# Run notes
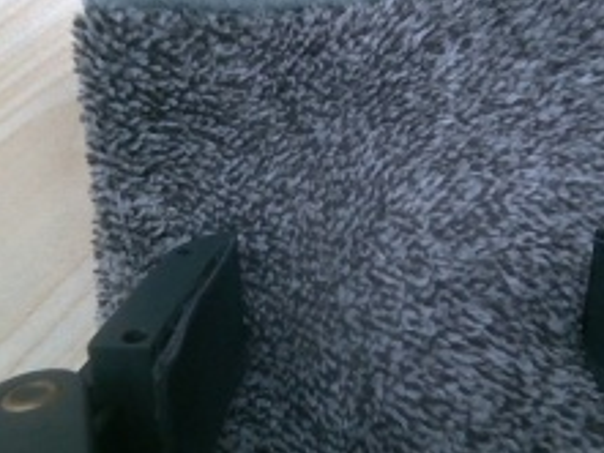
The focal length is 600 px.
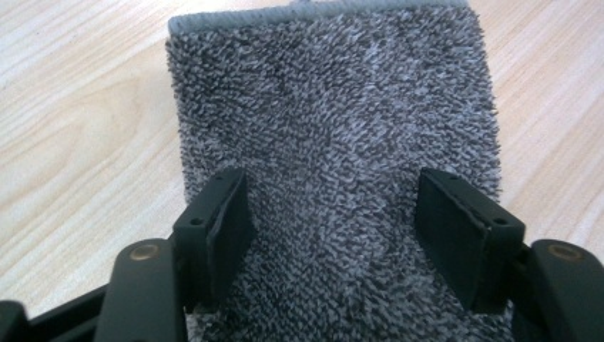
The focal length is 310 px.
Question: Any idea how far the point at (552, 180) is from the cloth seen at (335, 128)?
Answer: about 9.4 centimetres

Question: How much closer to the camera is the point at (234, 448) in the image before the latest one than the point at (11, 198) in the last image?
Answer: 2.7 centimetres

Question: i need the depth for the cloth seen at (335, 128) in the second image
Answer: about 9.3 centimetres

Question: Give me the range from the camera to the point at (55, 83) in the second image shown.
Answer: about 13.6 centimetres

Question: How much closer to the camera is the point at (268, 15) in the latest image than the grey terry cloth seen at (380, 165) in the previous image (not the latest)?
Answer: 2.1 centimetres

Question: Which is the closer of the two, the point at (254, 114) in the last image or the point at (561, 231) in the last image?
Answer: the point at (254, 114) in the last image

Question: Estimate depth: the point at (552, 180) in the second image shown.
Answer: about 12.1 centimetres

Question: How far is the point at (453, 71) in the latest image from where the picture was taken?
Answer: about 9.5 centimetres

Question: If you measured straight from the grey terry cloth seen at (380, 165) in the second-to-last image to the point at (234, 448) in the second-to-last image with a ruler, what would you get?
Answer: about 5.7 centimetres

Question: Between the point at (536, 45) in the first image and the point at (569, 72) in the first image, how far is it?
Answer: about 0.9 centimetres

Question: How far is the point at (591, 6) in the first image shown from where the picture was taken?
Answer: about 12.8 centimetres

